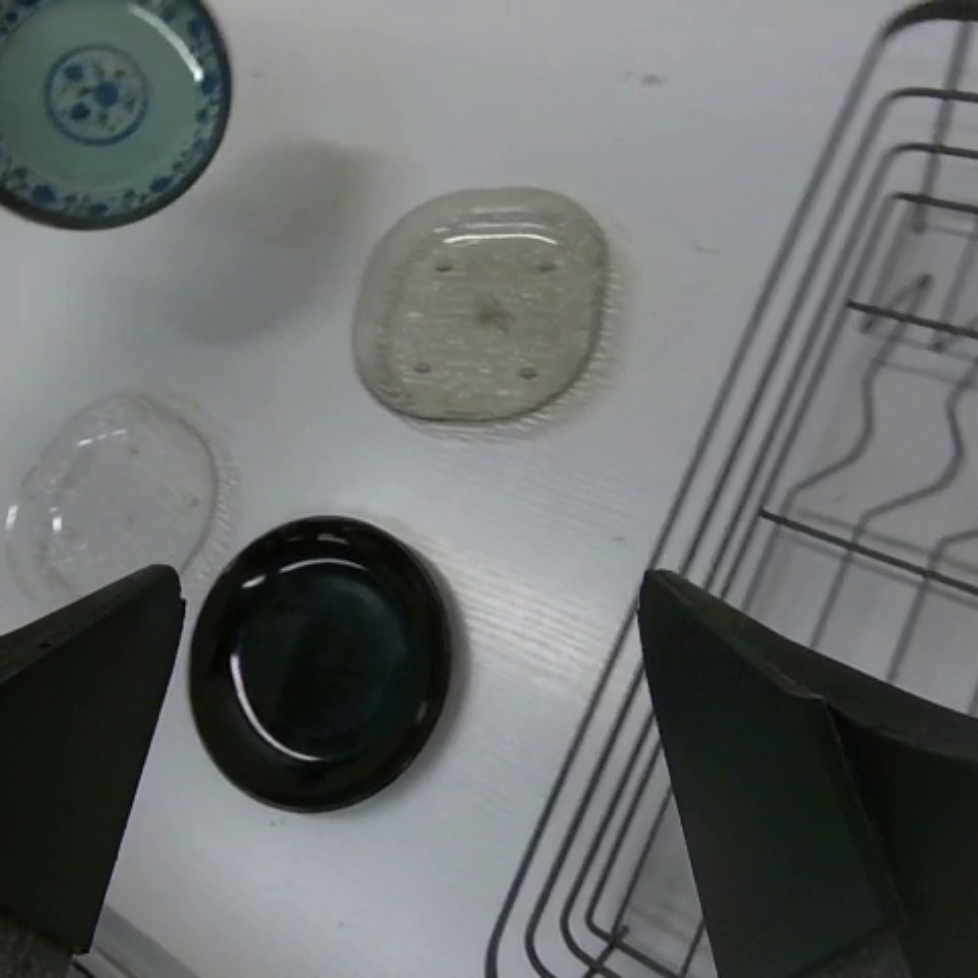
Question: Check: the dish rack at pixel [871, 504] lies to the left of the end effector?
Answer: no

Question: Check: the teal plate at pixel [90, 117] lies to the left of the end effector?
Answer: yes

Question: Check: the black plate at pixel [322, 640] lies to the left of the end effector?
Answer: yes

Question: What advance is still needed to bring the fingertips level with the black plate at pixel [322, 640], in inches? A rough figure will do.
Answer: around 5 in

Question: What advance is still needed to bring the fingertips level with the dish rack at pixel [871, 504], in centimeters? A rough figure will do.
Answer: around 15 cm

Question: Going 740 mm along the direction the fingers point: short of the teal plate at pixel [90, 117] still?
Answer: no

